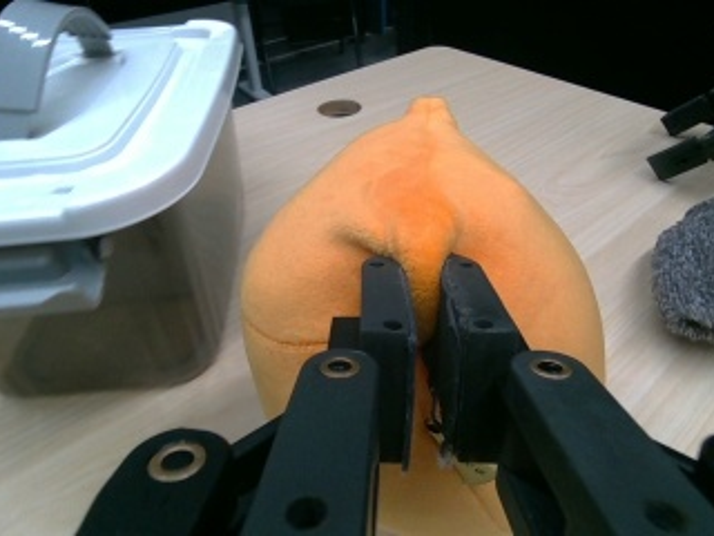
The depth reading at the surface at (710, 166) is 16.6 inches.
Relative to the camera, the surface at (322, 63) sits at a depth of 96.0 inches.
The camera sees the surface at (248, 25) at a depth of 76.6 inches.
